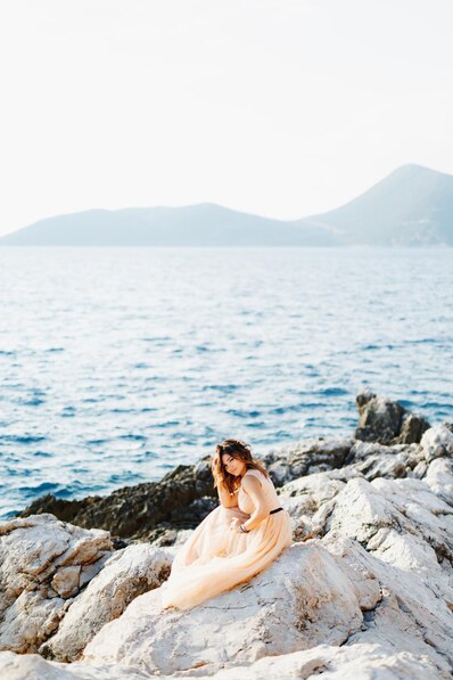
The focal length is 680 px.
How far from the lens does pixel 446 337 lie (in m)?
56.7

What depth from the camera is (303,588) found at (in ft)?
26.8

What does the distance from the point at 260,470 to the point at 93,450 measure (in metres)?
19.9

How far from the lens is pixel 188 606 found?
27.3ft

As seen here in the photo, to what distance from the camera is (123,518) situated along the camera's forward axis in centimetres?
1915

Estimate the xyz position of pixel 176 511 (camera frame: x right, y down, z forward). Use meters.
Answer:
(-1.42, 4.93, 19.41)

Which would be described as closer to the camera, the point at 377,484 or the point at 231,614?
the point at 231,614

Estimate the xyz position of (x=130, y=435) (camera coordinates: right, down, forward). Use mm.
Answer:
(-4292, 4271, 30218)

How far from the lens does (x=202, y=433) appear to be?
100 ft

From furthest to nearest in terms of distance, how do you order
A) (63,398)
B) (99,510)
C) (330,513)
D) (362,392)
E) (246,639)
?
(63,398) > (362,392) > (99,510) > (330,513) > (246,639)

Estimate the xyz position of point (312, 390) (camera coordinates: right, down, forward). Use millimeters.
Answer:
(4858, 2837, 38262)

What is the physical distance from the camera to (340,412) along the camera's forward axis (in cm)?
3363

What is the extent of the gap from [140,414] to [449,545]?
23.0 m

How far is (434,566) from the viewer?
36.6 ft

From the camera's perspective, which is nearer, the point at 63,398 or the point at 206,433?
the point at 206,433

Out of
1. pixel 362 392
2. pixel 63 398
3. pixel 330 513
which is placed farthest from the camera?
pixel 63 398

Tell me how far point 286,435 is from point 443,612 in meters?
20.2

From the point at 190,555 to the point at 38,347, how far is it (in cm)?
4585

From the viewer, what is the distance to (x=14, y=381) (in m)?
40.4

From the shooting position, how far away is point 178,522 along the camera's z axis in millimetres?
18896

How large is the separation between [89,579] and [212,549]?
11.0ft

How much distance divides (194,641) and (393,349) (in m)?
46.3

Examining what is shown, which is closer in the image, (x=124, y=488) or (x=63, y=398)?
(x=124, y=488)
